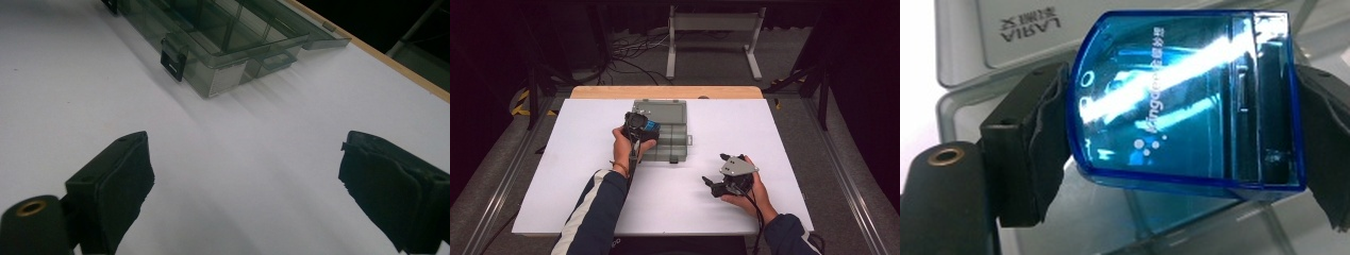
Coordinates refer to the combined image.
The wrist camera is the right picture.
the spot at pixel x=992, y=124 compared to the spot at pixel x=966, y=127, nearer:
spot at pixel x=992, y=124
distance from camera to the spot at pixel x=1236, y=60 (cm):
9.3
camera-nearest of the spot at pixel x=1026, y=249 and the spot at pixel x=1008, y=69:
spot at pixel x=1026, y=249
